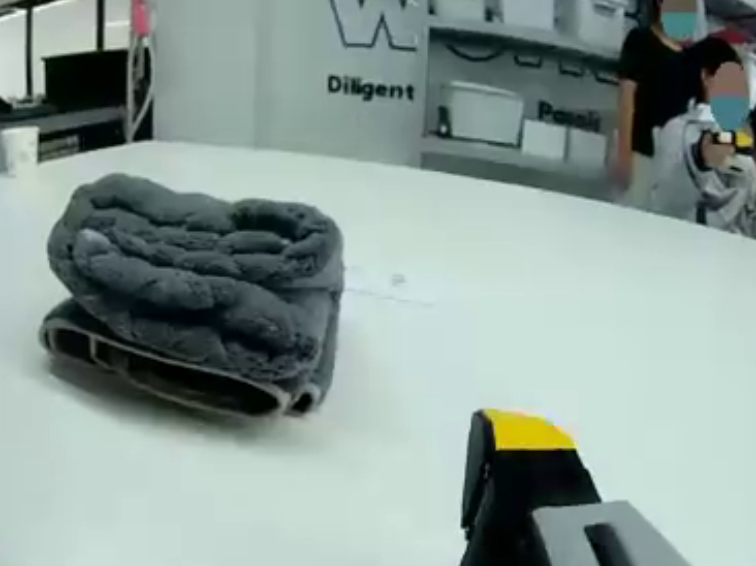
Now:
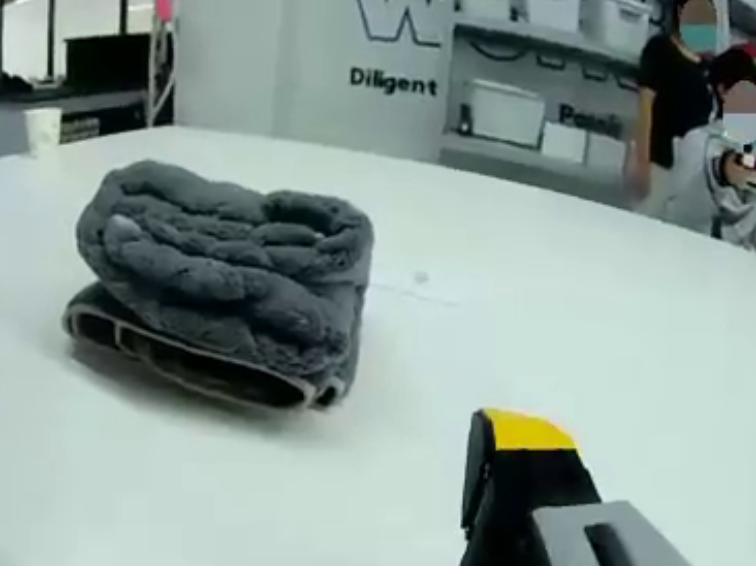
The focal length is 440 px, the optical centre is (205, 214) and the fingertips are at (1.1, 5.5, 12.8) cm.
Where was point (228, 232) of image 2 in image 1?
[196, 242]
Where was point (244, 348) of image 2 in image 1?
[214, 356]
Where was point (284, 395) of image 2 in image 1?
[259, 402]
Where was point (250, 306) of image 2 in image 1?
[219, 315]
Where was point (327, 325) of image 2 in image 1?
[297, 331]
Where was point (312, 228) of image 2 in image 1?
[279, 234]
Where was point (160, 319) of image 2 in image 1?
[131, 330]
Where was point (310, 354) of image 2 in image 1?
[281, 360]
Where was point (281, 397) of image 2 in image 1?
[257, 404]
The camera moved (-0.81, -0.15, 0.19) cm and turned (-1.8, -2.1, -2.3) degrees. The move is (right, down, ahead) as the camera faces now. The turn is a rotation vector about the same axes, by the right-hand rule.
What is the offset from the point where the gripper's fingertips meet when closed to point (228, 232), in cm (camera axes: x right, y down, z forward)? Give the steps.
Same point in image 1: (196, 242)
Lens distortion: small
Corrected for the turn = (196, 242) rotated by (1.8, 2.1, 2.3) degrees = (211, 228)
Shift in x = 211 - 228 = -17 px
Pixels from centre = 211 - 205 = 6 px
Depth = (focal length * move right - pixels from centre * move ahead) / shift = (440 * (-0.81) - 6 * 0.19) / (-17) = (-356.4 - 1.14) / (-17) = -357.54 / (-17) = 21.0 cm
Right of the camera = (x - centre x) * depth / focal length = (228 - 205) * 21.0 / 440 = 1.1 cm
Down from the camera = (y - centre y) * depth / focal length = (232 - 214) * 21.0 / 440 = 0.9 cm
Offset = (right, down, depth) - fingertips = (1.1, 0.9, 21.0) - (1.1, 5.5, 12.8) = (0.0, -4.6, 8.2) cm
Would the fingertips close on that exact spot? no
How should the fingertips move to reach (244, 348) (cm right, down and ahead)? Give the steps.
Same point in image 1: (214, 356)
Lens distortion: too large to triangulate
Estimated depth ~ 18.4 cm
Right of the camera ~ 1.7 cm
Down from the camera ~ 5.8 cm
Offset = (right, down, depth) - fingertips = (1.7, 5.8, 18.4) - (1.1, 5.5, 12.8) = (0.6, 0.3, 5.6) cm
Would the fingertips close on that exact spot? no
